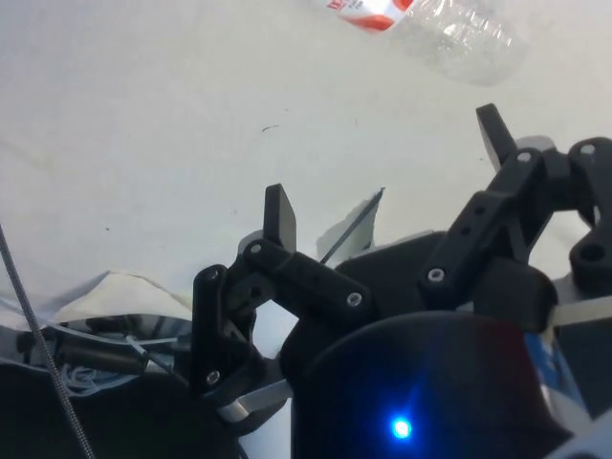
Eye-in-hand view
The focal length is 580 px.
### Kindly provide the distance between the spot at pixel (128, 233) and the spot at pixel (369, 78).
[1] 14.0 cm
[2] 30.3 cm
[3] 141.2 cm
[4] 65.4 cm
[2]

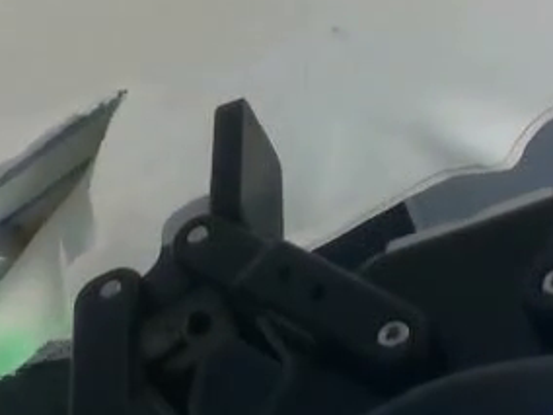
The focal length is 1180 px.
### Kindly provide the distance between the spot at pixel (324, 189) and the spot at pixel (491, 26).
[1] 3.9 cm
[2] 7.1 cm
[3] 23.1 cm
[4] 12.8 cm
[3]

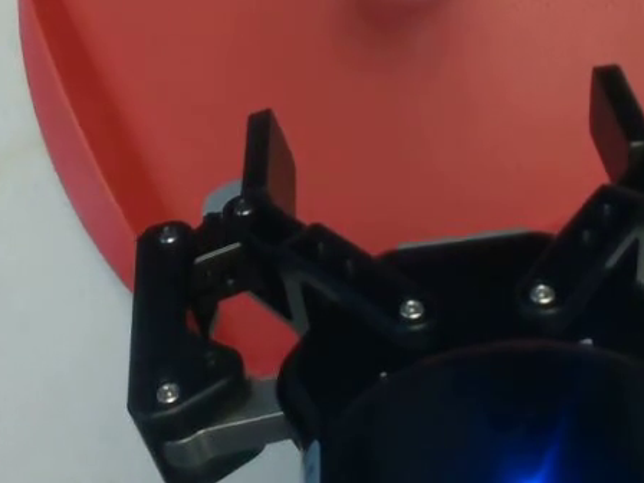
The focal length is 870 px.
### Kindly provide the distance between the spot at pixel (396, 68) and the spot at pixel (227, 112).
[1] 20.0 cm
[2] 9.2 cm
[2]

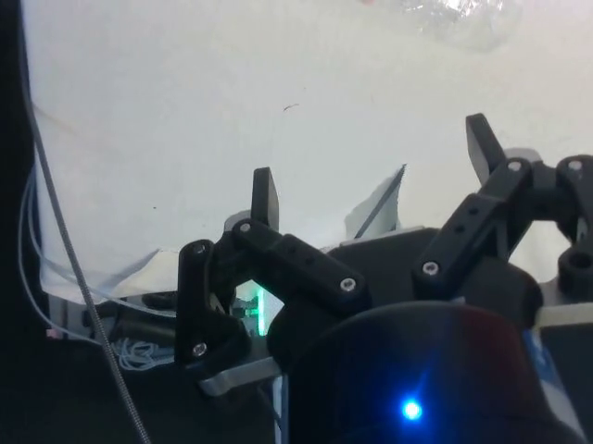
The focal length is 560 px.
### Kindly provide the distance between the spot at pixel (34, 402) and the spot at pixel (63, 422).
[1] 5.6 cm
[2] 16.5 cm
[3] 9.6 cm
[1]

